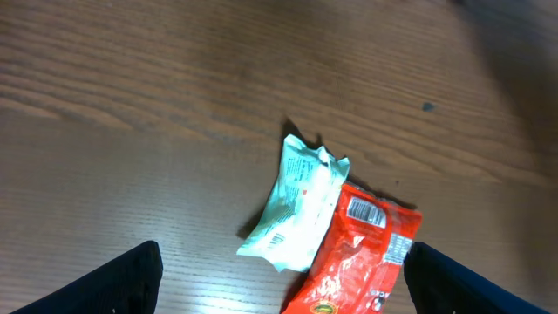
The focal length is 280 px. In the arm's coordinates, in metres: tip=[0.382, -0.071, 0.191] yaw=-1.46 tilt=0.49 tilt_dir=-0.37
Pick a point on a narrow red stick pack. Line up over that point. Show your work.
Narrow red stick pack: pixel (375, 226)
Going straight down, the gripper lands at: (232, 185)
Gap right in the image: about 0.143 m
Gap up in the image: about -0.042 m
Image right, in the arm's axes = (cos(yaw), sin(yaw)) = (cos(-1.46), sin(-1.46)) = (0.111, -0.994)
Image up, in the arm's axes = (-sin(yaw), cos(yaw)) = (0.994, 0.111)
Move = gap right * image right + gap up * image up = 0.143 * (0.111, -0.994) + (-0.042) * (0.994, 0.111) = (-0.026, -0.147) m
Target = tip + move = (0.382, -0.071) + (-0.026, -0.147) = (0.356, -0.218) m
Distance to move = sqrt((-0.026)^2 + (-0.147)^2) = 0.149 m
Lined up before the move (within 0.02 m)? 0.149 >= 0.02, so no
